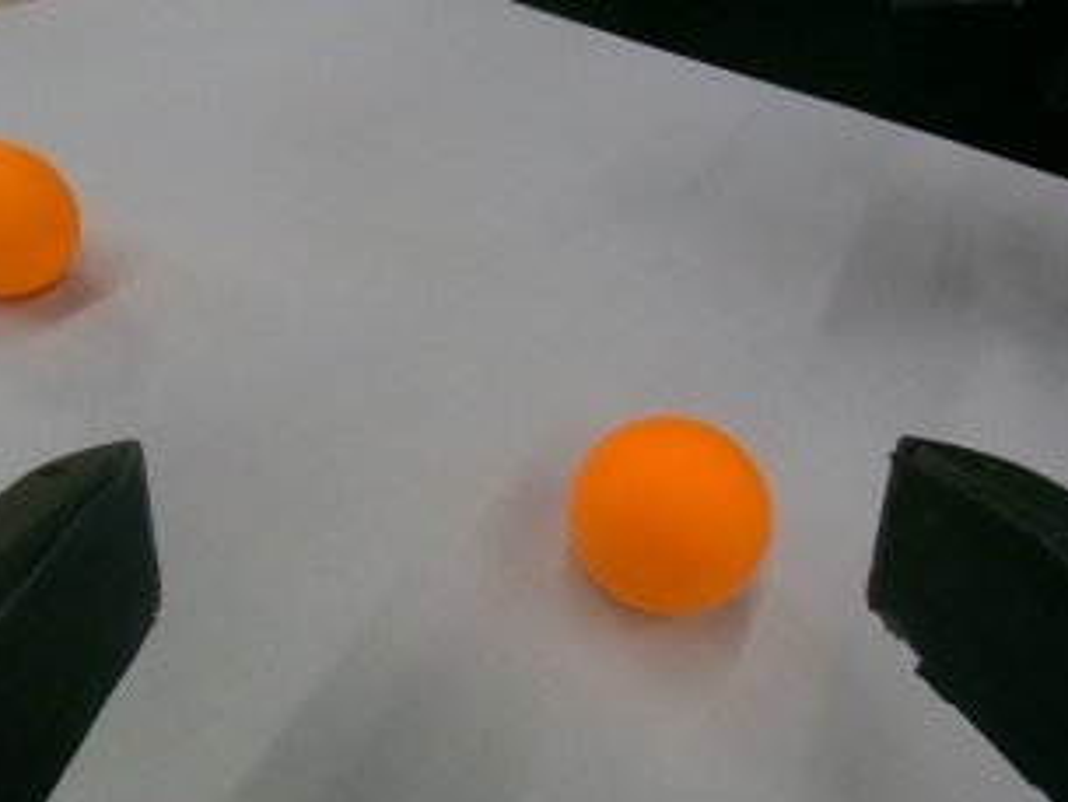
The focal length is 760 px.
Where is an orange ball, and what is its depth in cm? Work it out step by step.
Pixel: (667, 499)
Edge pixels: (572, 516), (768, 516)
Size in the image = 768 - 572 = 196 px
True size ≈ 3.7 cm
Distance = focal length * true size / size in the image = 760 * 3.7 / 196 = 14.3 cm
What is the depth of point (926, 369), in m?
0.235
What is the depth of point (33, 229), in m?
0.192
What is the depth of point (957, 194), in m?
0.327
